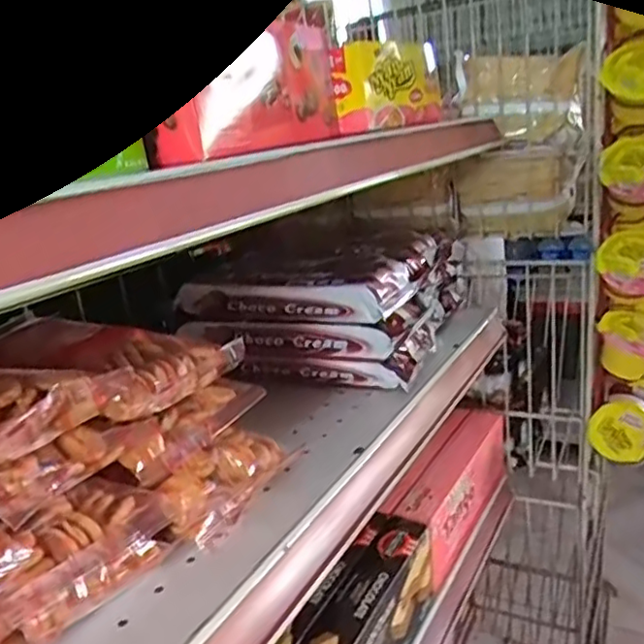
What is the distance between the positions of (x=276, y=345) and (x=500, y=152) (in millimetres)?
342

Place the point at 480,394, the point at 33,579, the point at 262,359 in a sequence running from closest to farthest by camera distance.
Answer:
1. the point at 33,579
2. the point at 262,359
3. the point at 480,394

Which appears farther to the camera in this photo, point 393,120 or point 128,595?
point 393,120

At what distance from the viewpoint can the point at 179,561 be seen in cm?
34.9

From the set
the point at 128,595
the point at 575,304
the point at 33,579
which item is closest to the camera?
the point at 33,579

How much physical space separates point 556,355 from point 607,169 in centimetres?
23.1

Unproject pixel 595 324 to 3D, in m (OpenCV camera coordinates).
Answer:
(0.303, 0.003, 0.716)

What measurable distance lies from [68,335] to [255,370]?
8.72 inches

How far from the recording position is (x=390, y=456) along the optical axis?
48.2 centimetres

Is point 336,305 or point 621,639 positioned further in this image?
point 621,639

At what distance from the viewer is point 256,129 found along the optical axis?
1.490 feet

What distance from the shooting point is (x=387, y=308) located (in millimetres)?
506

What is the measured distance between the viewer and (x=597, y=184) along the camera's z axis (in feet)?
2.172

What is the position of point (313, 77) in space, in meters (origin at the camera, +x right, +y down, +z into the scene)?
(-0.007, -0.196, 0.518)

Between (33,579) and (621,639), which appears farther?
(621,639)

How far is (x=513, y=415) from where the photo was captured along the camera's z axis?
0.776 meters

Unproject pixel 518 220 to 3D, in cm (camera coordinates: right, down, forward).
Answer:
(22.0, -11.3, 72.4)

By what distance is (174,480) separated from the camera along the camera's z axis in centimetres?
33.8

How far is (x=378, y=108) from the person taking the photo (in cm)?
56.4

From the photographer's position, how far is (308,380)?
562mm

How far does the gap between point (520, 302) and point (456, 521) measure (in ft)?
0.912

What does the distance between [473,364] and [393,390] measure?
0.147 meters

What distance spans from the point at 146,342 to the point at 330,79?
30.0 cm
